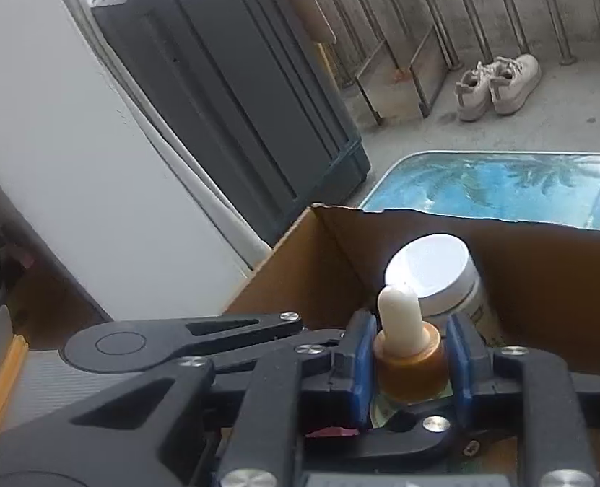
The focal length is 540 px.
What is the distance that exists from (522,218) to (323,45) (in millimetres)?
1045

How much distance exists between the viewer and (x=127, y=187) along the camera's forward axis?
1.04 m

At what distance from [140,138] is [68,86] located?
18.7cm

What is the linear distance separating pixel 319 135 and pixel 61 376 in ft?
4.28

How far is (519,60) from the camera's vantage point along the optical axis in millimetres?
1511

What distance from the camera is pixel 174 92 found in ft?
3.75

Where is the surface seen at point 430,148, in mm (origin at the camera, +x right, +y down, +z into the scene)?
(382, -282, 1541)

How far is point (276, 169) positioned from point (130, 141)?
422 mm

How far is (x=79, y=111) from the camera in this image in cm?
94.6

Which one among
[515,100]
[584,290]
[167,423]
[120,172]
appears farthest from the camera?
[515,100]

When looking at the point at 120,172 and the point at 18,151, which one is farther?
the point at 120,172

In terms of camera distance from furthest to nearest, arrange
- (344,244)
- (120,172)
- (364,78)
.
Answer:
(364,78) > (120,172) > (344,244)

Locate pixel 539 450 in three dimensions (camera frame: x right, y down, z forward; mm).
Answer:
(30, 28, 62)

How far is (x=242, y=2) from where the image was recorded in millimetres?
1190

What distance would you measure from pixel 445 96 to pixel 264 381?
1.79 m

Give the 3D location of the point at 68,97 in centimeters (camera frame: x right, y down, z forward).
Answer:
(-44.7, -26.1, 92.7)

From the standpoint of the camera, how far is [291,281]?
0.41 meters

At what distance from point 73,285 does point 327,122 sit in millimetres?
785

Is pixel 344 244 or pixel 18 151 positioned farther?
pixel 18 151

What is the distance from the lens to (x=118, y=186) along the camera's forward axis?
1.03 m

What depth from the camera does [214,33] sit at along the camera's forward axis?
3.811 feet

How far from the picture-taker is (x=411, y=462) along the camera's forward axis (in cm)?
11.8
